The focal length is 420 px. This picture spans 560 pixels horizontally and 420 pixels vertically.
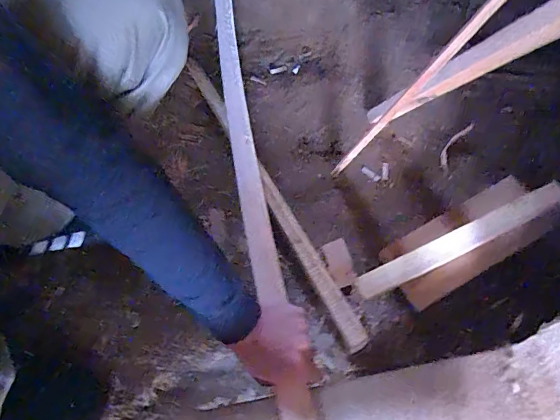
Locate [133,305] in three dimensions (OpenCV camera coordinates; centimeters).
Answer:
(-21.6, 14.0, 61.6)

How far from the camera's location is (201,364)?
58.3cm

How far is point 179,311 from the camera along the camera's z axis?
619mm

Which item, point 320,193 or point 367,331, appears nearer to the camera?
point 367,331

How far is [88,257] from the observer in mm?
627

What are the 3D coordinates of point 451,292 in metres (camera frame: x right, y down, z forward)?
(0.251, 0.121, 0.614)

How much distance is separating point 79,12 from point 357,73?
60.2cm

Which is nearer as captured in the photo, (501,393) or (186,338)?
(501,393)

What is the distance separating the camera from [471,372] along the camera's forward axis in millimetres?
483

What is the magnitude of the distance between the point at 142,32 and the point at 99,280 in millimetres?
406

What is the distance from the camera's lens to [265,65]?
2.895ft

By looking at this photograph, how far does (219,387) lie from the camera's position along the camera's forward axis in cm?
56.5

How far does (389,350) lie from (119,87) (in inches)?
18.25

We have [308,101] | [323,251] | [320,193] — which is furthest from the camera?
[308,101]

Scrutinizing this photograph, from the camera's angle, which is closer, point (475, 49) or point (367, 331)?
point (475, 49)

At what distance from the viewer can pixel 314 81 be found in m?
0.854

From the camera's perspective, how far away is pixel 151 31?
339mm

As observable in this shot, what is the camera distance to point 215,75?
0.838m

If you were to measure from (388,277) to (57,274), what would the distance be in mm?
468

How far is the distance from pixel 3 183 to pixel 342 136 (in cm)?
54.6

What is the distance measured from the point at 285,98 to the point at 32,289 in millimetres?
559

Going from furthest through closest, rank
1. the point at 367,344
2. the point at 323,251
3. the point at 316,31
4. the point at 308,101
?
the point at 316,31 → the point at 308,101 → the point at 323,251 → the point at 367,344

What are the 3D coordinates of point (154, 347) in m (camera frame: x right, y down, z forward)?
(-0.177, 0.194, 0.592)
